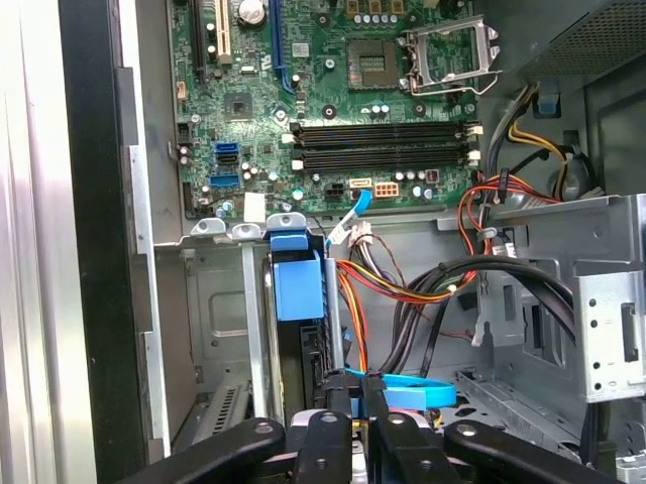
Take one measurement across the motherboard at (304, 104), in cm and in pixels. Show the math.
Real span ≈ 24.5 cm
Edges: (177, 110), (476, 98)
Apparent span = √((476 − 177)² + (110 − 98)²) = 299 px
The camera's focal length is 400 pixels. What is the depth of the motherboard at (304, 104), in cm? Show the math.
Distance from the camera = focal length × real span ÷ apparent span = 400 × 24.5 ÷ 299 = 32.8 cm
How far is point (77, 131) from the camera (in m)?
0.154
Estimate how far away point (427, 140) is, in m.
0.325
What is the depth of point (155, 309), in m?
0.165
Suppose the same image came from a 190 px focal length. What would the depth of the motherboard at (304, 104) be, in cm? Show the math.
Distance from the camera = focal length × real span ÷ apparent span = 190 × 24.5 ÷ 299 = 15.6 cm
